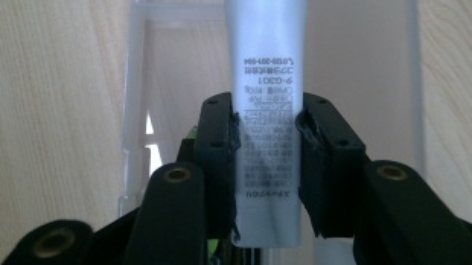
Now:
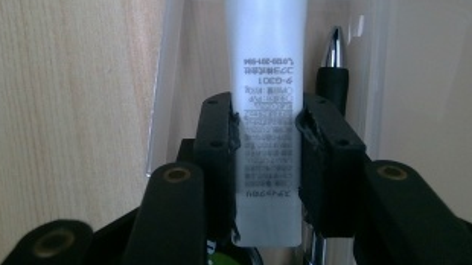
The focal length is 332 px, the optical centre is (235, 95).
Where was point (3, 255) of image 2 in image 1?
[21, 232]
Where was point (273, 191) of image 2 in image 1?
moved
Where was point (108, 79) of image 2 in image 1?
[91, 94]
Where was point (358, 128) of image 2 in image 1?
hidden
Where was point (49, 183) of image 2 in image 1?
[52, 174]
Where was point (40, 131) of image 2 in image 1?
[43, 137]
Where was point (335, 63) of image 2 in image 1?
hidden
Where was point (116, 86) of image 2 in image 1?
[97, 97]
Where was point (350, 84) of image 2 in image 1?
hidden
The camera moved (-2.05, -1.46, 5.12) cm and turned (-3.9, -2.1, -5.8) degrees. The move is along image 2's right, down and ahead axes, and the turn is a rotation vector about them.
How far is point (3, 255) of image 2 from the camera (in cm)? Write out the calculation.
Same point in image 1: (21, 232)
Lens distortion: small
Without the rotation = (21, 232) rotated by (3.9, 2.1, 5.8) degrees = (31, 183)
Disparity in y = 183 - 255 = -72 px
Pixels from centre = 183 - 95 = 88 px
Depth = (focal length * move down - pixels from centre * move ahead) / disparity = (332 * (-1.46) - 88 * 5.12) / (-72) = (-484.72 - 450.56) / (-72) = -935.28 / (-72) = 13.0 cm
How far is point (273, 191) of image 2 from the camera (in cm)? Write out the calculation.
Same point in image 1: it moved, so can't triangulate
Depth by eye ~ 8.6 cm
